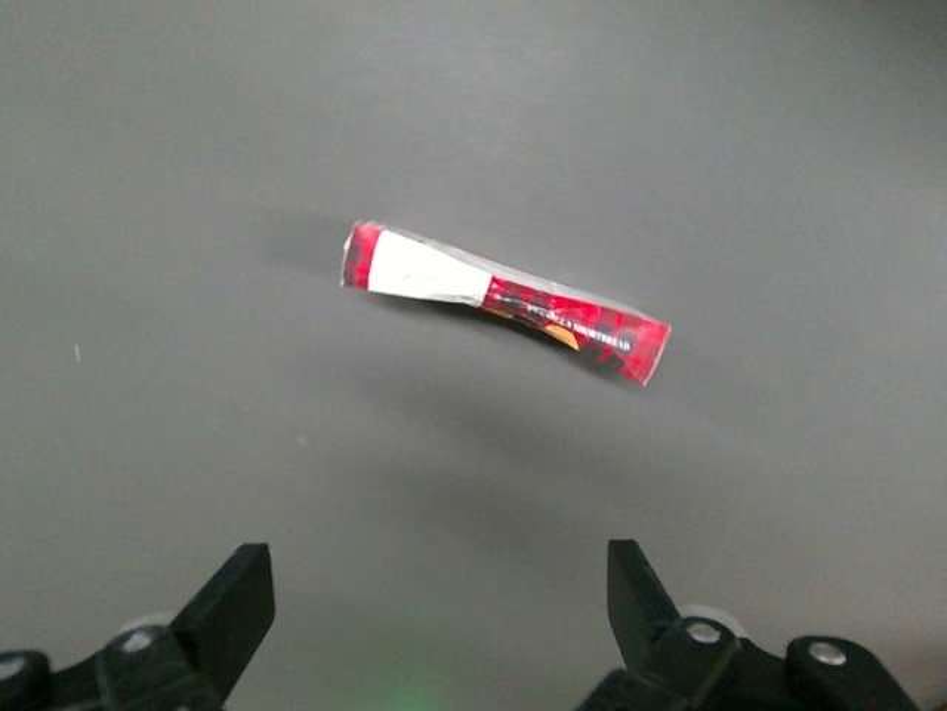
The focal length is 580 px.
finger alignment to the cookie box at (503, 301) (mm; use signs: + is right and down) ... (29, -58)
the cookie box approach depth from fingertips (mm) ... 203
